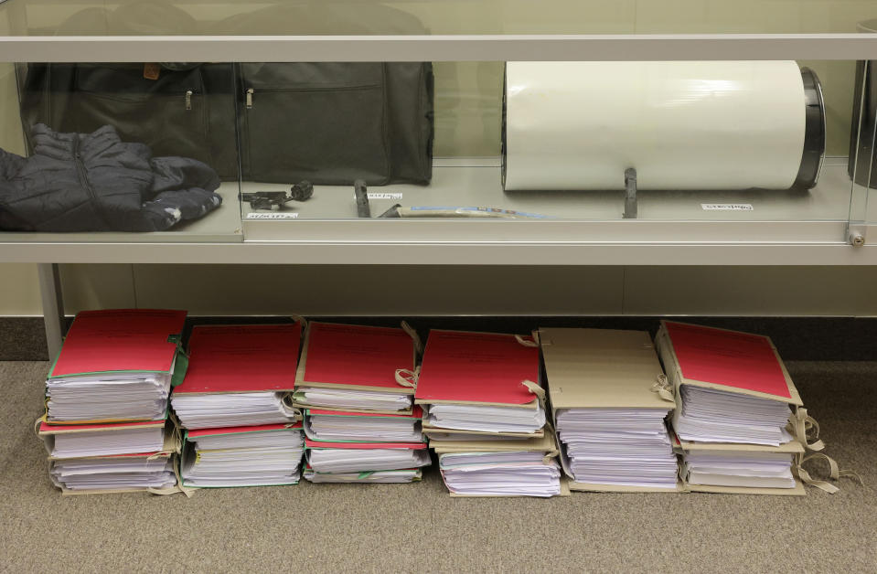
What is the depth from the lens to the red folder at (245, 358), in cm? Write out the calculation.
Edges: (188, 359), (299, 357)
Actual size across the view: about 27.4 cm
Size in pixels = sqrt((299 - 188)^2 + (359 - 357)^2) = 111 px
Focal length: about 870 px
Distance = focal length * actual size / size in pixels = 870 * 27.4 / 111 = 214.8 cm
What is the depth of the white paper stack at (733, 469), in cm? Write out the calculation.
Edges: (685, 469), (791, 470)
Actual size across the view: about 25.1 cm
Size in pixels = sqrt((791 - 685)^2 + (470 - 469)^2) = 106 px
Distance = focal length * actual size / size in pixels = 870 * 25.1 / 106 = 206.0 cm
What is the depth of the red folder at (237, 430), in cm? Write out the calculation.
Edges: (186, 435), (303, 425)
Actual size across the view: about 27.8 cm
Size in pixels = sqrt((303 - 186)^2 + (435 - 425)^2) = 117 px
Distance = focal length * actual size / size in pixels = 870 * 27.8 / 117 = 206.7 cm
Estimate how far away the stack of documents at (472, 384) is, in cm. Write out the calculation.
Edges: (414, 391), (544, 391)
Actual size across the view: about 30.3 cm
Size in pixels = 544 - 414 = 130 px
Distance = focal length * actual size / size in pixels = 870 * 30.3 / 130 = 202.8 cm
